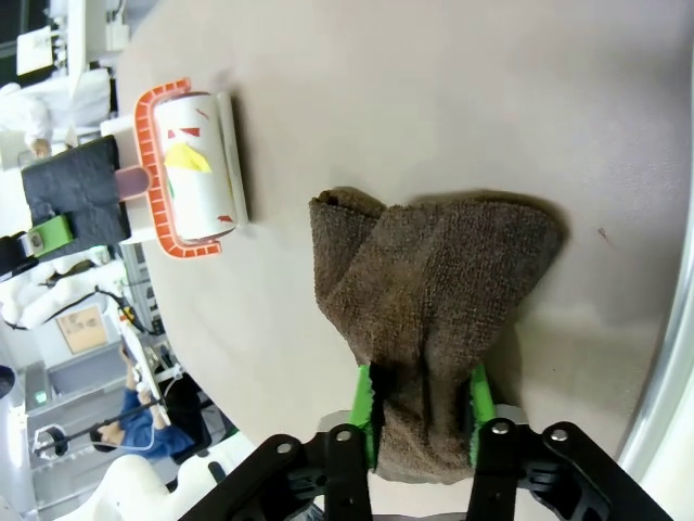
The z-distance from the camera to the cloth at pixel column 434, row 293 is 5.9 in.
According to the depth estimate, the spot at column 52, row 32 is 113.5 in from the camera.
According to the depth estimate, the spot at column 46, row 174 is 9.5 in from the camera.
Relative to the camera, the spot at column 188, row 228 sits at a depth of 10.6 in.
